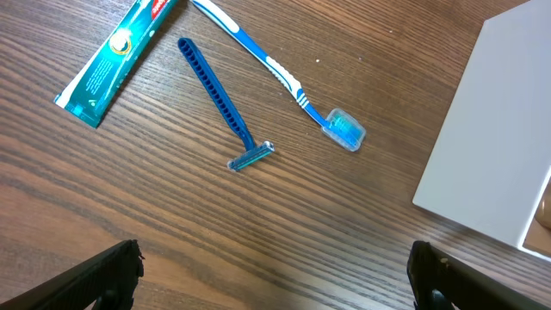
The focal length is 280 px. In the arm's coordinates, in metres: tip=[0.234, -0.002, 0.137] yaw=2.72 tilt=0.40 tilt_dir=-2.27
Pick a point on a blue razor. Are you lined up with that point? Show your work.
Blue razor: at (256, 151)
Where the gripper would land: (255, 181)
Offset right in the picture ~ 0.000 m
Offset up in the picture ~ 0.027 m
Picture right, in the arm's axes = (cos(yaw), sin(yaw)) = (cos(2.72), sin(2.72)) = (-0.912, 0.409)
Picture up, in the arm's axes = (-sin(yaw), cos(yaw)) = (-0.409, -0.912)
Move = offset right * picture right + offset up * picture up = 0.000 * (-0.912, 0.409) + 0.027 * (-0.409, -0.912) = (-0.011, -0.025) m
New position = tip + move = (0.234, -0.002) + (-0.011, -0.025) = (0.223, -0.027) m
Distance to move = sqrt((-0.011)**2 + (-0.025)**2) = 0.027 m
Lined up (within 0.02 m)? 0.027 >= 0.02, so no
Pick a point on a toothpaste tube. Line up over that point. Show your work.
Toothpaste tube: at (84, 98)
Where the gripper would land: (255, 181)
Offset right in the picture ~ -0.134 m
Offset up in the picture ~ 0.068 m
Picture right, in the arm's axes = (cos(yaw), sin(yaw)) = (cos(2.72), sin(2.72)) = (-0.912, 0.409)
Picture up, in the arm's axes = (-sin(yaw), cos(yaw)) = (-0.409, -0.912)
Move = offset right * picture right + offset up * picture up = -0.134 * (-0.912, 0.409) + 0.068 * (-0.409, -0.912) = (0.094, -0.117) m
New position = tip + move = (0.234, -0.002) + (0.094, -0.117) = (0.328, -0.119) m
Distance to move = sqrt(0.094**2 + (-0.117)**2) = 0.150 m
Lined up to begin with (within 0.02 m)? 0.150 >= 0.02, so no
